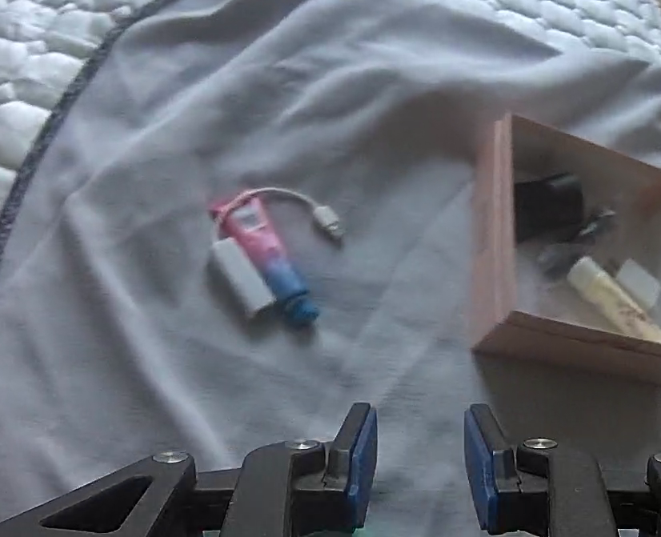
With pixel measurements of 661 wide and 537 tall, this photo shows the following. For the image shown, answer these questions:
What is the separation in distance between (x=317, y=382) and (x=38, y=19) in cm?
47.0

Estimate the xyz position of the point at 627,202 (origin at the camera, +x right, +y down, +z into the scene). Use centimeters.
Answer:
(28.5, -6.5, 52.5)

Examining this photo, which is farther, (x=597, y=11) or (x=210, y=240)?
(x=597, y=11)

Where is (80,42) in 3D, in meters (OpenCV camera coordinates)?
(-0.254, -0.221, 0.528)

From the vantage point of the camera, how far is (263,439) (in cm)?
37.9

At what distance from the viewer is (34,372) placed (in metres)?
0.364

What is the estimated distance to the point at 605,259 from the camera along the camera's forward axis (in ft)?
1.649

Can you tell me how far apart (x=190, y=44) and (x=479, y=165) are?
301 mm

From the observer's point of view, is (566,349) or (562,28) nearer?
(566,349)

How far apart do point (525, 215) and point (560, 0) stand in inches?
18.30

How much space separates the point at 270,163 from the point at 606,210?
12.10 inches

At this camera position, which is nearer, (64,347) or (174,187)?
(64,347)

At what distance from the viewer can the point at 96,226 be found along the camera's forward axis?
421mm

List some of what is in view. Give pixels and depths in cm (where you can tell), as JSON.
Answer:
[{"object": "short white cable", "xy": [318, 211]}, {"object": "pink open box", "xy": [593, 342], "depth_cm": 41.3}, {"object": "grey cloth", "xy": [257, 130], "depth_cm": 50.2}, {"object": "pink-and-blue tube", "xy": [273, 262], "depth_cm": 43.6}]

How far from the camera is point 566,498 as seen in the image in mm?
80

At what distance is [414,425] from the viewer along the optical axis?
40.6 cm

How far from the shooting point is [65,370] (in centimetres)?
37.1

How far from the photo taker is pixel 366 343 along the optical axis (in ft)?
1.429
